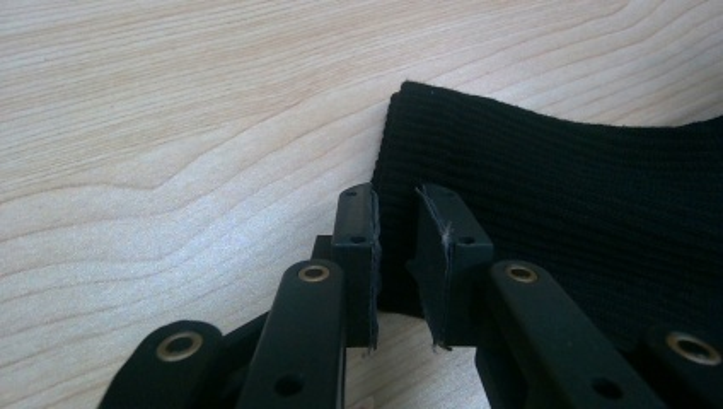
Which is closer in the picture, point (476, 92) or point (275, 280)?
point (275, 280)

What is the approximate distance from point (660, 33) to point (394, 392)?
0.194 meters

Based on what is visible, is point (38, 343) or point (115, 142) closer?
point (38, 343)

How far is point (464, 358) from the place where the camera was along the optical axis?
4.23 inches

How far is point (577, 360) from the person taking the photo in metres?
0.049

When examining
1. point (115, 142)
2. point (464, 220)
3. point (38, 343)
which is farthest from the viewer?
point (115, 142)

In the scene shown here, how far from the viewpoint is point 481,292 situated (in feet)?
0.239

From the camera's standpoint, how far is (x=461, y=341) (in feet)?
0.251

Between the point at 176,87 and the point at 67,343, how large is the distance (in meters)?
0.092

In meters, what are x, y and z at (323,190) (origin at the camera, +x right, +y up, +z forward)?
(-0.013, 0.005, 0.127)

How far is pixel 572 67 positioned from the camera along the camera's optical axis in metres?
0.156

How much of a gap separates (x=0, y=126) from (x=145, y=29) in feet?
0.205

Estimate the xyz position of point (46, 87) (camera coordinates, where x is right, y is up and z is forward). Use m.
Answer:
(-0.117, 0.044, 0.137)

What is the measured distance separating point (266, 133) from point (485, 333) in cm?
10.0

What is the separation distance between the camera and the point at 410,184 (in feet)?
0.354

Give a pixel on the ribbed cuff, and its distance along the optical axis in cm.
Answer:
(553, 190), 12.3 cm

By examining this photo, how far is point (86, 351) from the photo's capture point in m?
0.103

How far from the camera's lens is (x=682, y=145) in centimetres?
13.9
